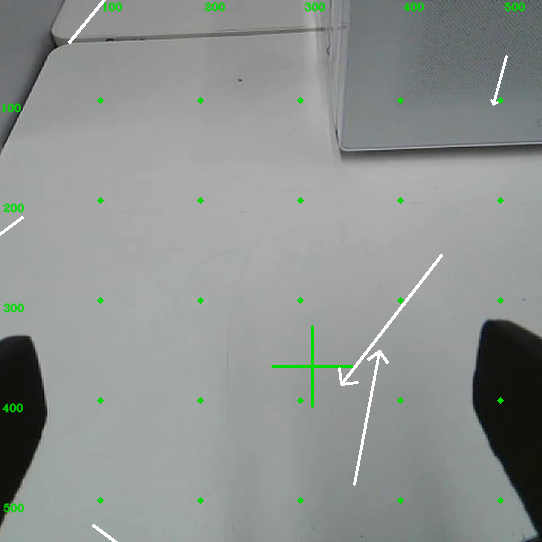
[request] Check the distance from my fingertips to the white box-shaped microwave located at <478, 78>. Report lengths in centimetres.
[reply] Roughly 42.2 centimetres.
